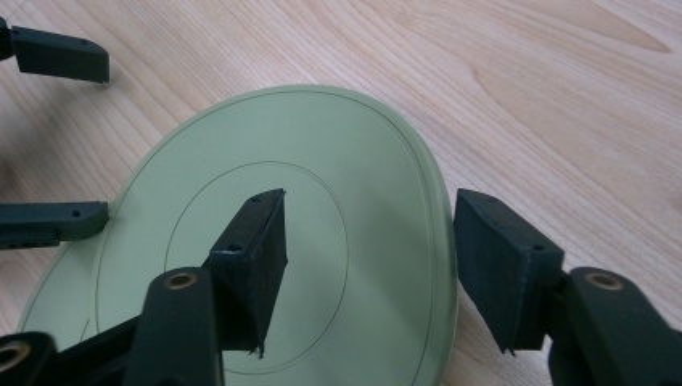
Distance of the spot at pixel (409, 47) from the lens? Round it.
7 in
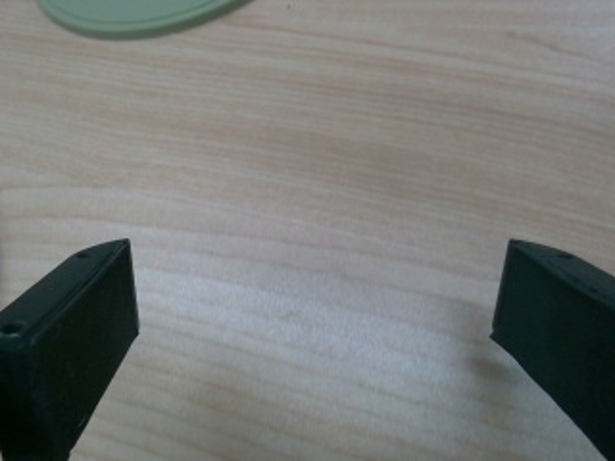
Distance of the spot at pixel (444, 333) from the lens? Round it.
5 in
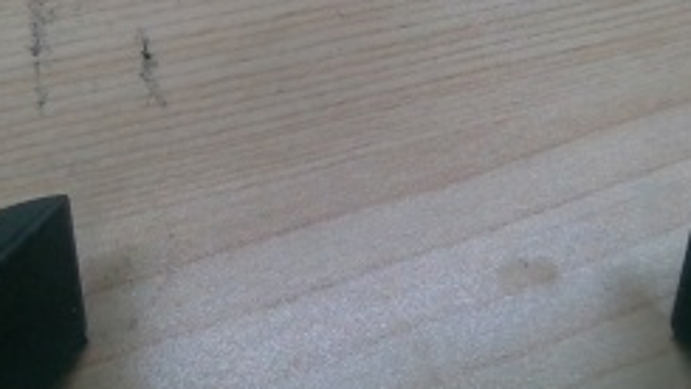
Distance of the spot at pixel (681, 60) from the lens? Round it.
5 in
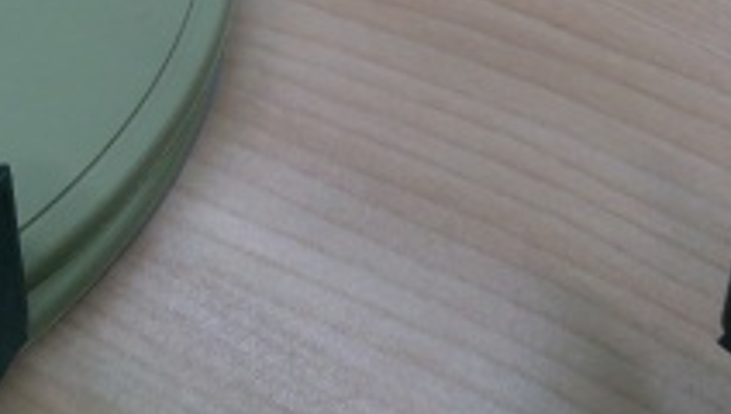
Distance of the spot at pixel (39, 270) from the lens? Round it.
4 in
